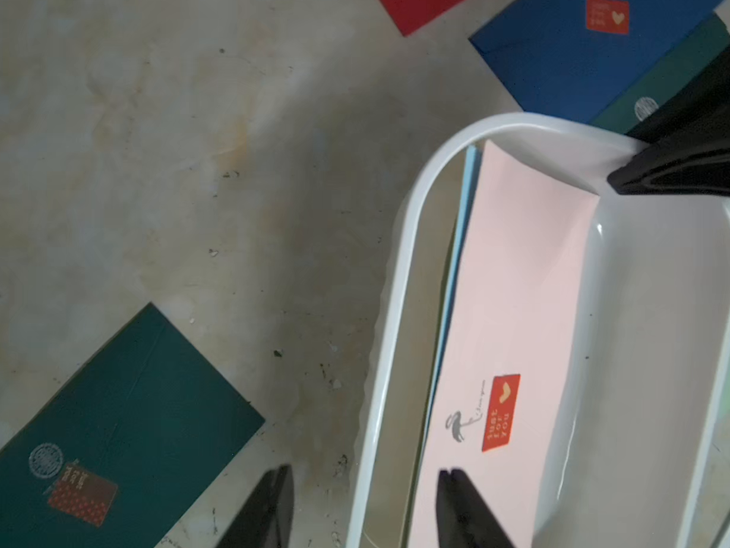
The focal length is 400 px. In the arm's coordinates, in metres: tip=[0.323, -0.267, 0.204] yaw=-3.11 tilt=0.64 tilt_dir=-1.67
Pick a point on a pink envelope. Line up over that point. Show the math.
Pink envelope: pixel (502, 381)
Where the gripper would land: (361, 441)
Error right in the image: about 0.065 m
Error up in the image: about 0.013 m
Image right, in the arm's axes = (cos(yaw), sin(yaw)) = (cos(-3.11), sin(-3.11)) = (-1.000, -0.032)
Image up, in the arm's axes = (-sin(yaw), cos(yaw)) = (0.032, -1.000)
Move = error right * image right + error up * image up = 0.065 * (-1.000, -0.032) + 0.013 * (0.032, -1.000) = (-0.065, -0.015) m
New position = tip + move = (0.323, -0.267) + (-0.065, -0.015) = (0.258, -0.282) m
Distance to move = sqrt((-0.065)^2 + (-0.015)^2) = 0.067 m
Lined up already (within 0.02 m)? 0.067 >= 0.02, so no
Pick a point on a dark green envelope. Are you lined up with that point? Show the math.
Dark green envelope: pixel (153, 423)
Where the gripper would land: (361, 441)
Error right in the image: about -0.129 m
Error up in the image: about -0.021 m (as if seen from straight overhead; perspective puts the point's pixel above the landing spot)
Image right, in the arm's axes = (cos(yaw), sin(yaw)) = (cos(-3.11), sin(-3.11)) = (-1.000, -0.032)
Image up, in the arm's axes = (-sin(yaw), cos(yaw)) = (0.032, -1.000)
Move = error right * image right + error up * image up = -0.129 * (-1.000, -0.032) + (-0.021) * (0.032, -1.000) = (0.128, 0.025) m
New position = tip + move = (0.323, -0.267) + (0.128, 0.025) = (0.451, -0.242) m
Distance to move = sqrt(0.128^2 + 0.025^2) = 0.130 m
Lined up (within 0.02 m)? 0.130 >= 0.02, so no
